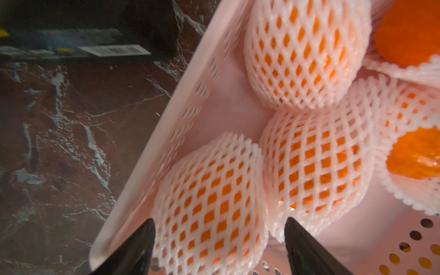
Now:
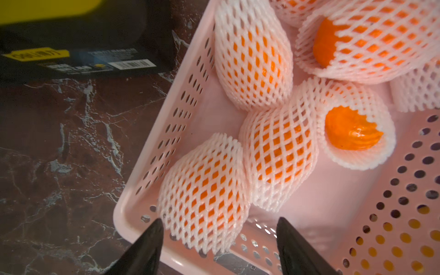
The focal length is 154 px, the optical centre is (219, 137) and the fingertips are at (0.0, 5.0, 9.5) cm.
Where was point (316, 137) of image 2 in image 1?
[372, 161]
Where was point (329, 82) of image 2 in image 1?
[400, 85]
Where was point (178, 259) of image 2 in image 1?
out of view
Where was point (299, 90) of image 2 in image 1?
[354, 92]
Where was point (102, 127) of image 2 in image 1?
[80, 129]
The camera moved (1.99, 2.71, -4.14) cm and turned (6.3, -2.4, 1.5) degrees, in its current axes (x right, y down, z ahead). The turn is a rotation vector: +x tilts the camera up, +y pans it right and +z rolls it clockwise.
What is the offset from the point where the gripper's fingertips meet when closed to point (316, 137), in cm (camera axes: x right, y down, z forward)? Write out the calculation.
In image 1: (372, 161)
Lens distortion: small
Corrected for the turn = (372, 161) rotated by (-6.3, 2.4, -1.5) degrees = (390, 176)
Parallax in x = 390 - 316 = 74 px
Pixels from centre = 390 - 219 = 171 px
Depth = (focal length × move right - pixels from centre × move ahead) / parallax = (154 × 1.99 - 171 × (-4.14)) / 74 = (306.46 - (-707.94)) / 74 = 1014.4 / 74 = 13.7 cm
Right of the camera = (x - centre x) × depth / focal length = (316 - 219) × 13.7 / 154 = 8.6 cm
Down from the camera = (y - centre y) × depth / focal length = (137 - 137) × 13.7 / 154 = 0.0 cm
Offset = (right, down, depth) - fingertips = (8.6, 0.0, 13.7) - (0.0, 5.0, 9.5) = (8.6, -5.0, 4.2) cm
Is that point where the fingertips would close? no
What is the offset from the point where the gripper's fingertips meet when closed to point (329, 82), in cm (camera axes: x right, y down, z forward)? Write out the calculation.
In image 1: (400, 85)
Lens distortion: small
Corrected for the turn = (400, 85) rotated by (-6.3, 2.4, -1.5) degrees = (408, 96)
Parallax in x = 408 - 329 = 79 px
Pixels from centre = 408 - 219 = 189 px
Depth = (focal length × move right - pixels from centre × move ahead) / parallax = (154 × 1.99 - 189 × (-4.14)) / 79 = (306.46 - (-782.46)) / 79 = 1088.92 / 79 = 13.8 cm
Right of the camera ≈ 9.9 cm
Down from the camera ≈ -4.6 cm
Offset = (right, down, depth) - fingertips = (9.9, -4.6, 13.8) - (0.0, 5.0, 9.5) = (9.9, -9.6, 4.3) cm
Is that point where the fingertips would close? no
